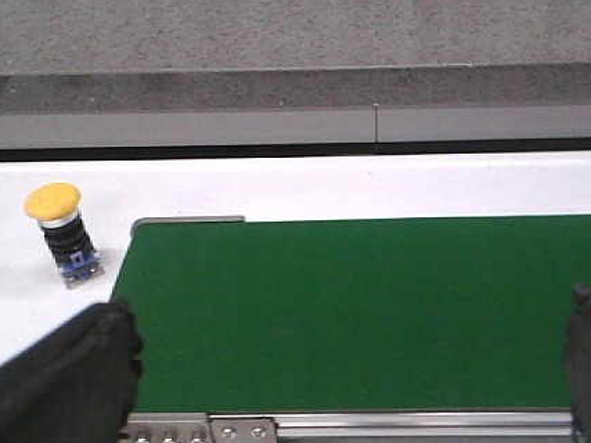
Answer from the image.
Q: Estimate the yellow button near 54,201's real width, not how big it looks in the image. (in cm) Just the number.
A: 3.6
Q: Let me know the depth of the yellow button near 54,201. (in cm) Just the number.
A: 48.6
